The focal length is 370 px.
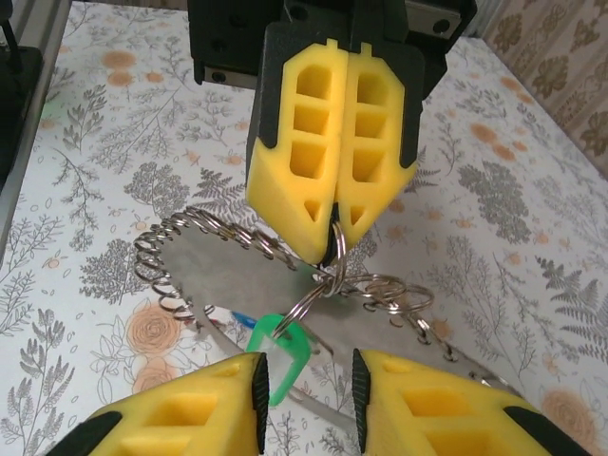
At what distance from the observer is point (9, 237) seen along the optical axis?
0.982 ft

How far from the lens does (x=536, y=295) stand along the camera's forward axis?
0.369m

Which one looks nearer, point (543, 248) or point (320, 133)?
point (320, 133)

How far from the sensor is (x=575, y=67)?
58.8 cm

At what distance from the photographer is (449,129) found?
0.511m

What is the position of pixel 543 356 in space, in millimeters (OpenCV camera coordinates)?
(214, 116, 331)

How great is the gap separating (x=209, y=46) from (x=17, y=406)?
0.255 m

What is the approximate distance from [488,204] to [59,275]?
1.443 feet

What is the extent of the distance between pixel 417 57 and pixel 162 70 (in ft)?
1.426

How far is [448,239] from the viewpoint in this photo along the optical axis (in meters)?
0.390

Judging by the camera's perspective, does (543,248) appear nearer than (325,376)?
No

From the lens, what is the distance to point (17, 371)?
0.808 feet

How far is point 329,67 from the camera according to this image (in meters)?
0.111

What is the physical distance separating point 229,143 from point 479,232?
292 mm

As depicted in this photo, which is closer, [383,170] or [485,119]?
[383,170]

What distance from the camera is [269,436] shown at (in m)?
0.253

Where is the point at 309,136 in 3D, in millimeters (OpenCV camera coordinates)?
(1, -27, 109)
